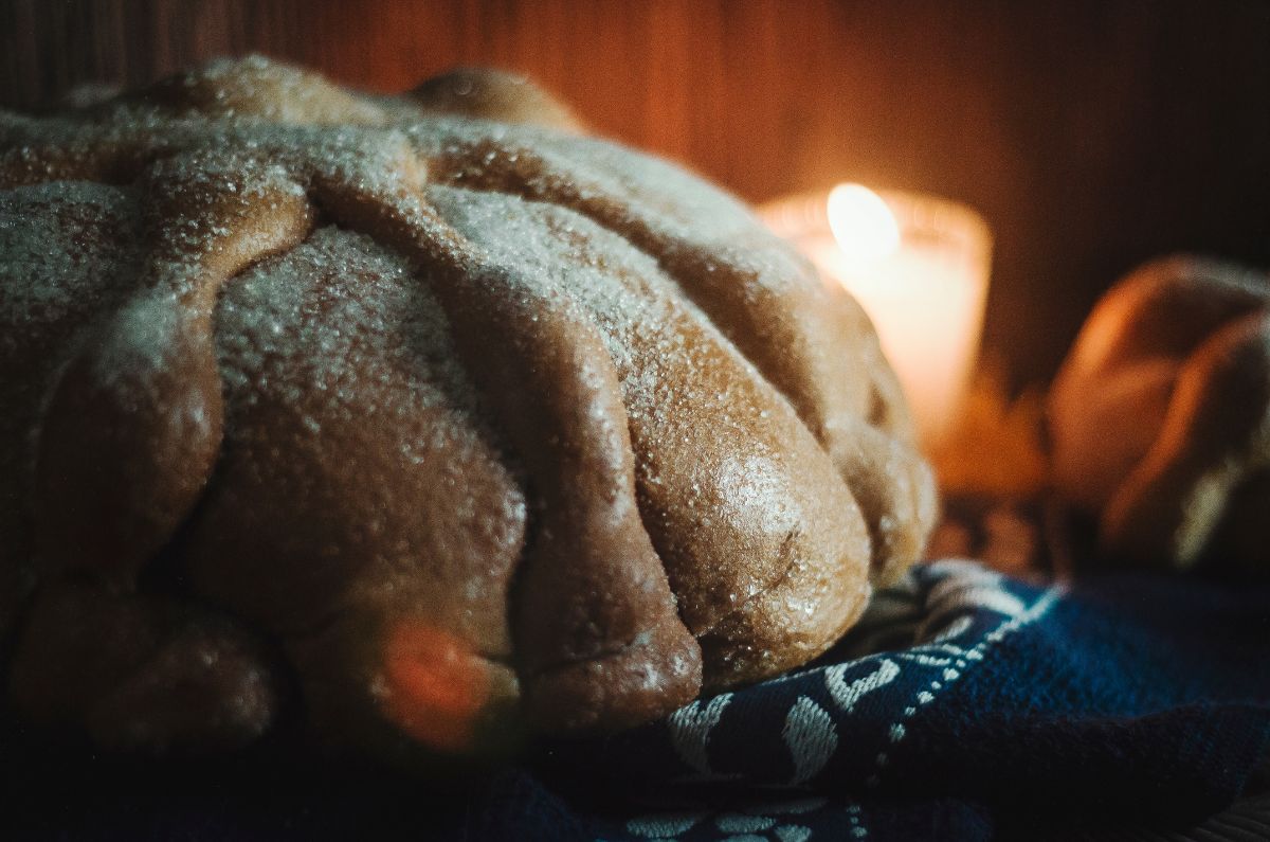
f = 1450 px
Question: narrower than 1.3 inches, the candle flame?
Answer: Yep.

